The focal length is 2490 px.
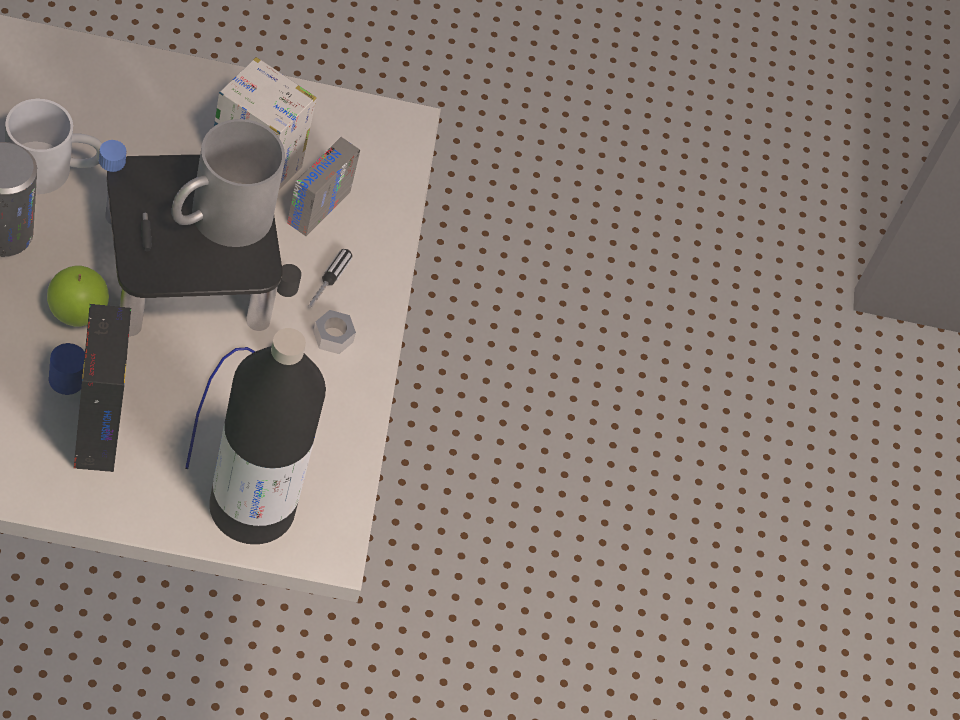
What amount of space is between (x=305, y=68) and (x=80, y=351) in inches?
63.02

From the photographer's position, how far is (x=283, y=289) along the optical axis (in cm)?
266.1

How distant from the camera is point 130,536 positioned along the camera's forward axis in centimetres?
248.4

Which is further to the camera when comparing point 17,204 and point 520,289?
point 520,289

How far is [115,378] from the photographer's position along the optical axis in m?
2.381

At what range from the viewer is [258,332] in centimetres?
264.1

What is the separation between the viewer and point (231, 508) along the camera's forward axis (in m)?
2.458

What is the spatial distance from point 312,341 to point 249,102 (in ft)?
0.861

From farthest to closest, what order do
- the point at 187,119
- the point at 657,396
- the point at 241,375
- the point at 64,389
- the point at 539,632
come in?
the point at 657,396 > the point at 539,632 > the point at 187,119 > the point at 64,389 > the point at 241,375

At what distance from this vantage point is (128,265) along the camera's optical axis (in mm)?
2553

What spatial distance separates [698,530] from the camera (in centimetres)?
373.2

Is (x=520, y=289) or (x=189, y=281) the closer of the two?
(x=189, y=281)

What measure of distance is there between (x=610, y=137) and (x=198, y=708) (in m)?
1.242

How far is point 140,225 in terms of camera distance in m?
2.582

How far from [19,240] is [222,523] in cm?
38.6

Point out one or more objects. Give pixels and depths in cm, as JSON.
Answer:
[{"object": "nut", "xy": [330, 340], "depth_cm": 262.8}, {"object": "mug", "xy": [48, 141], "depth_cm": 271.4}]

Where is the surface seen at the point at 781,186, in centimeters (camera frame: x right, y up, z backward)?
(49.9, 28.7, -411.8)

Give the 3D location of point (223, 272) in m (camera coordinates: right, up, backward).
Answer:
(-0.265, 0.090, -2.570)
